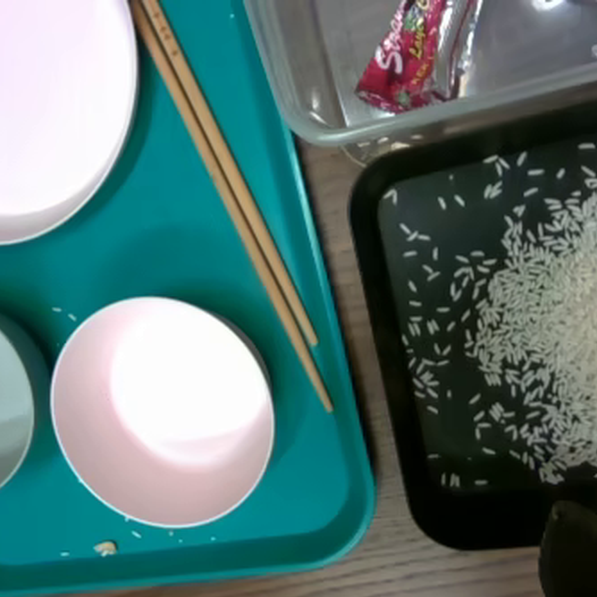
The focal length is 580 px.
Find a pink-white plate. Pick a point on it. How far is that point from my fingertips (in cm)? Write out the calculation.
Where the fingertips would meet: pixel (260, 532), depth: about 9.5 cm
Pink-white plate: pixel (161, 390), depth: about 33.4 cm
Ahead = object depth - fingertip depth = 33.4 - 9.5 = 23.9 cm
Right of the fingertips: about -5.7 cm
Down from the fingertips: about 0.6 cm
Total distance = sqrt(ahead^2 + right^2 + down^2) = sqrt(23.9^2 + (-5.7)^2 + 0.6^2) = 24.6 cm
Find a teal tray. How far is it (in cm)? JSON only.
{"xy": [149, 242], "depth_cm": 32.4}
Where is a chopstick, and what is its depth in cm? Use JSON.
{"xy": [220, 177], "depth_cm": 30.4}
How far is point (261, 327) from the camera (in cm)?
31.5
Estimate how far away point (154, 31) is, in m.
0.302
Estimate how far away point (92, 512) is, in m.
0.363
